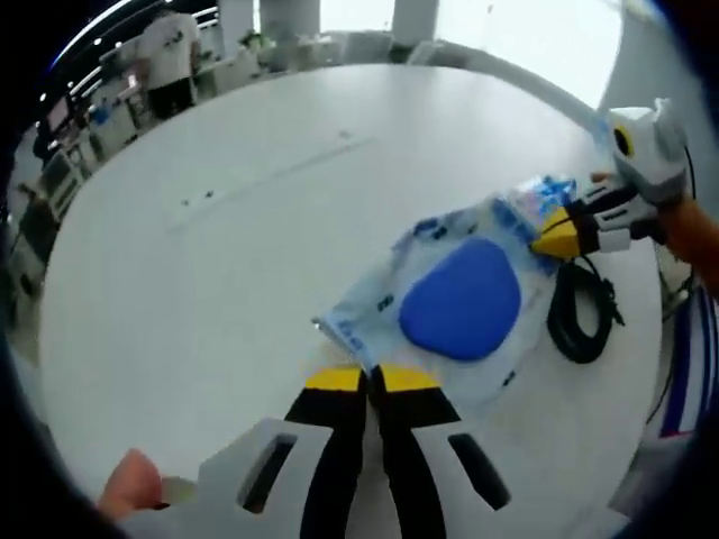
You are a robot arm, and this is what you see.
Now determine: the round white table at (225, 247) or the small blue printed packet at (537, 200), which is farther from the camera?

The small blue printed packet.

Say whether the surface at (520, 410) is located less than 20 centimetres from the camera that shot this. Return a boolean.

True

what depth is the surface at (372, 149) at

~28.4 centimetres.

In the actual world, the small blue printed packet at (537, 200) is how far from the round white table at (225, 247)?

~33.9 centimetres.

